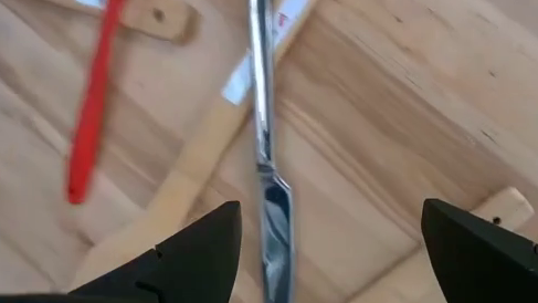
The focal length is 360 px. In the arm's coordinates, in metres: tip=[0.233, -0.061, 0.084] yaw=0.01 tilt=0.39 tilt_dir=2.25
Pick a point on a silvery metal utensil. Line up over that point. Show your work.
Silvery metal utensil: at (266, 175)
Spot straight below the gripper: (363, 177)
Gap right in the image: about -0.055 m
Gap up in the image: about 0.001 m
Image right, in the arm's axes = (cos(yaw), sin(yaw)) = (cos(0.01), sin(0.01)) = (1.000, 0.010)
Image up, in the arm's axes = (-sin(yaw), cos(yaw)) = (-0.010, 1.000)
Move = gap right * image right + gap up * image up = -0.055 * (1.000, 0.010) + 0.001 * (-0.010, 1.000) = (-0.055, 0.000) m
Goal = tip + move = (0.233, -0.061) + (-0.055, 0.000) = (0.178, -0.061) m
Length of the move = sqrt((-0.055)^2 + 0.000^2) = 0.055 m
Lined up already (within 0.02 m)? 0.055 >= 0.02, so no
